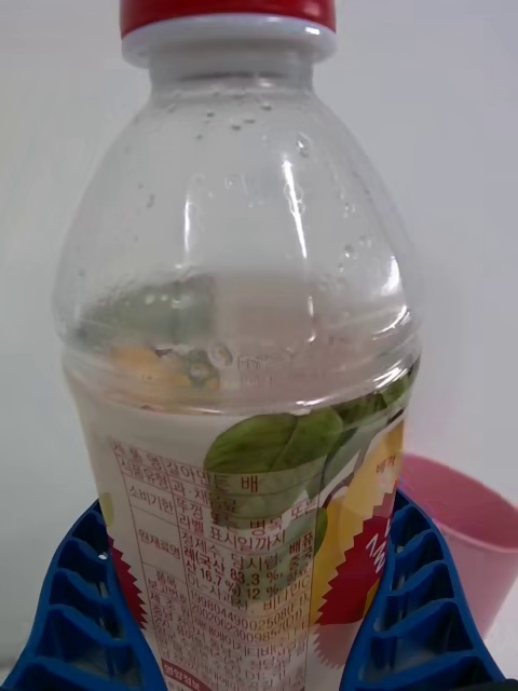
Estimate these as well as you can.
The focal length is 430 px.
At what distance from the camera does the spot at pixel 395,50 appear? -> 371 mm
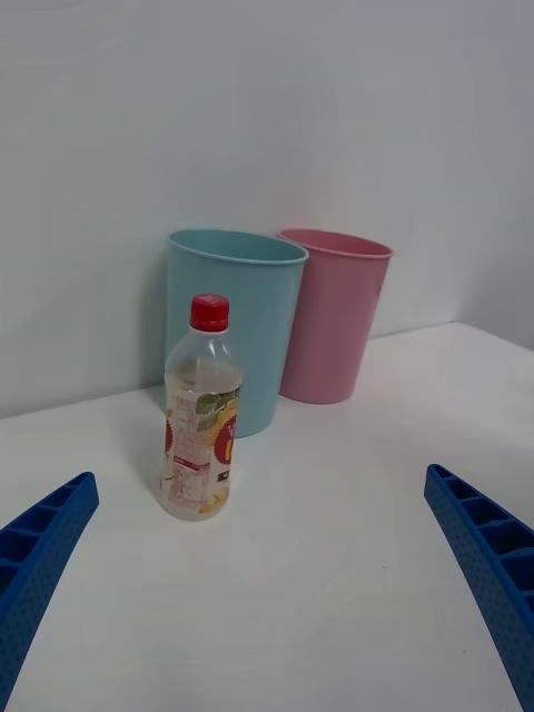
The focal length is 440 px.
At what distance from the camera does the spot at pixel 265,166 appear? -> 583 mm
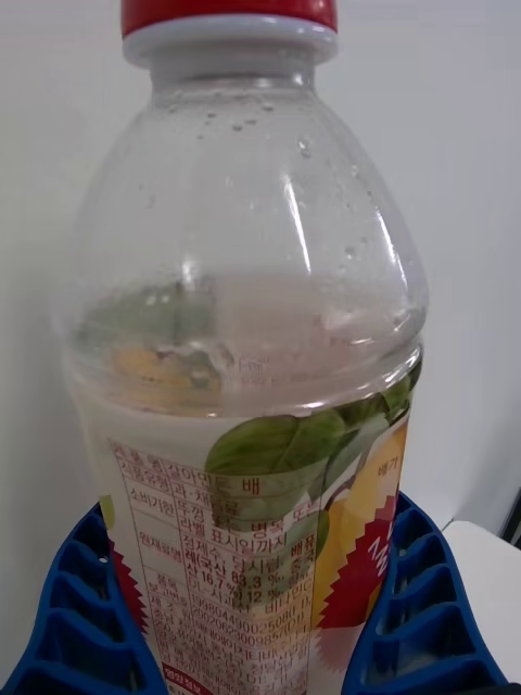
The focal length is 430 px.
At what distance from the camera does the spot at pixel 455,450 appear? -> 551 mm
